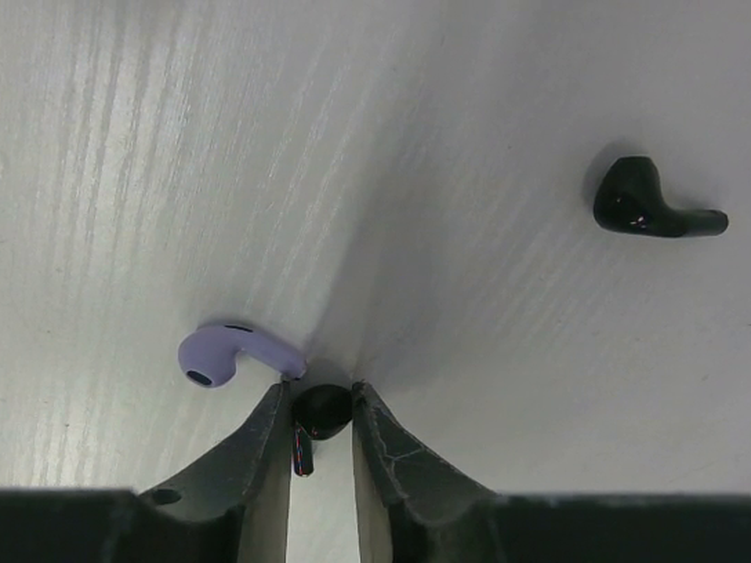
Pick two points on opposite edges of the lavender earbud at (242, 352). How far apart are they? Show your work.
True size ~ 3.0 cm
Opposite edges: (178, 359), (294, 348)
Size in pixels = sqrt((294 - 178)**2 + (359 - 348)**2) = 117 px
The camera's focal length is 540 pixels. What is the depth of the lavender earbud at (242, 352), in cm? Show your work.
Distance = focal length * true size / size in pixels = 540 * 3.0 / 117 = 13.8 cm
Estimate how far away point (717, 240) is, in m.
0.127
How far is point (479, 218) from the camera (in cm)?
12.6
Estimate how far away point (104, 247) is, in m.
0.131
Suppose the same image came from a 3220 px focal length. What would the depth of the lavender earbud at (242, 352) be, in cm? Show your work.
Distance = focal length * true size / size in pixels = 3220 * 3.0 / 117 = 82.6 cm
